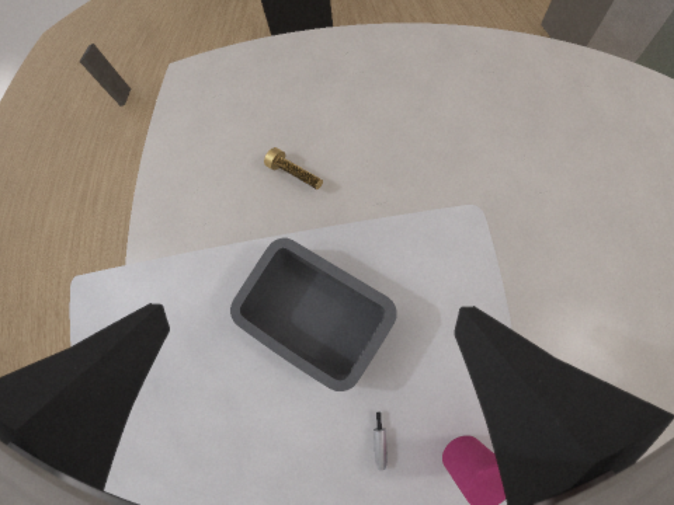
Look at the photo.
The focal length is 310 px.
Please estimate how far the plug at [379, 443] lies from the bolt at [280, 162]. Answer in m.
About 0.240 m.

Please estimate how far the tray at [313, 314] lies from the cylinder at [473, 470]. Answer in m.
About 0.158 m.

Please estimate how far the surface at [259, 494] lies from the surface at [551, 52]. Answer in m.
About 0.609 m.

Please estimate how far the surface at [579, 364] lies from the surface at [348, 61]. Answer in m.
About 0.383 m.

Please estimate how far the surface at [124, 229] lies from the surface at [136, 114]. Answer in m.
About 0.770 m.

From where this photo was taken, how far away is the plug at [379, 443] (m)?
About 0.196 m.

